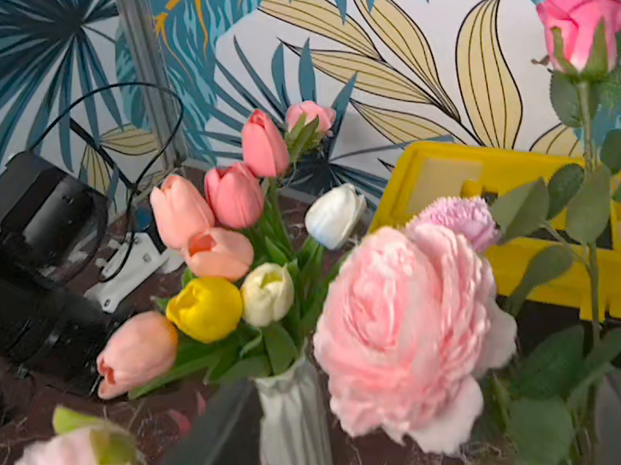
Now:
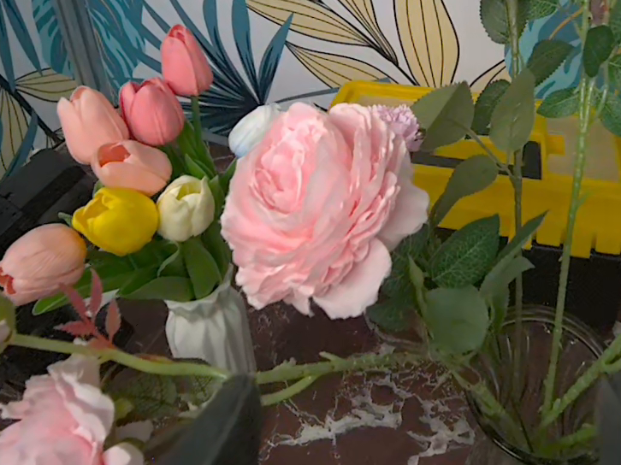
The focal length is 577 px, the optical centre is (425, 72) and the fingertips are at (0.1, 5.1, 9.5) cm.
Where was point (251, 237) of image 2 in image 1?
[346, 365]
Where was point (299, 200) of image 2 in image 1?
[392, 334]
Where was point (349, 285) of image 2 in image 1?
[442, 421]
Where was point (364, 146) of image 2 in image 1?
[453, 277]
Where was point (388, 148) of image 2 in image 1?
[476, 278]
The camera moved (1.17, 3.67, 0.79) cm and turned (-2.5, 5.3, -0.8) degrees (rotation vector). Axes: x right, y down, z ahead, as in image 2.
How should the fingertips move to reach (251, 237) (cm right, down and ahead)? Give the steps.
Match in image 1: (346, 365)
Lens distortion: small, but non-square pixels can throw off triangulation
Depth ≈ 20.3 cm
Right of the camera ≈ -6.1 cm
Down from the camera ≈ 5.4 cm
Offset = (right, down, depth) - fingertips = (-6.1, 5.4, 20.3) - (0.1, 5.1, 9.5) = (-6.2, 0.3, 10.8) cm
If I closed now, would that point be between the fingertips? no
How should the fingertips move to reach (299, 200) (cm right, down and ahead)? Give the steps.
Match in image 1: (392, 334)
Lens distortion: small, but non-square pixels can throw off triangulation
Depth ≈ 19.6 cm
Right of the camera ≈ -4.3 cm
Down from the camera ≈ 4.0 cm
Offset = (right, down, depth) - fingertips = (-4.3, 4.0, 19.6) - (0.1, 5.1, 9.5) = (-4.4, -1.1, 10.1) cm
If I closed now, would that point be between the fingertips? no
